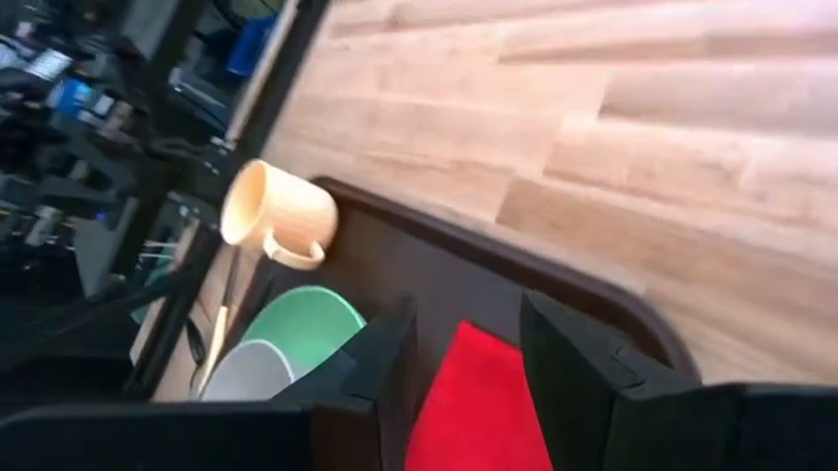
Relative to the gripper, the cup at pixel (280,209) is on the left.
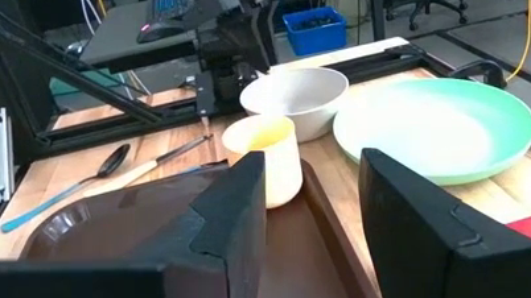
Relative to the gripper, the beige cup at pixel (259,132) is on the left.
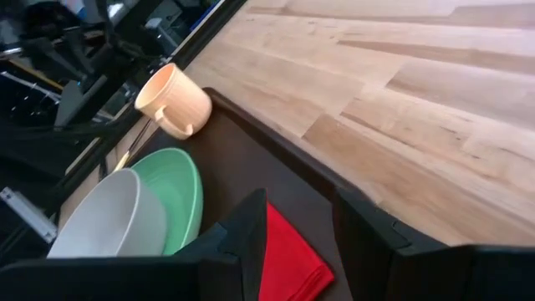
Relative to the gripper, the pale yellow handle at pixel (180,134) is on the left.
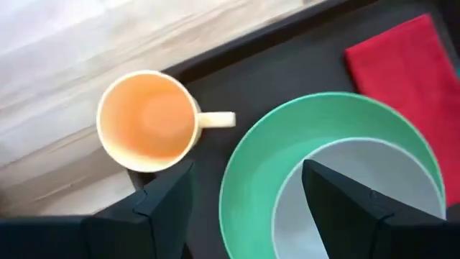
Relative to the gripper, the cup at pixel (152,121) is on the left.
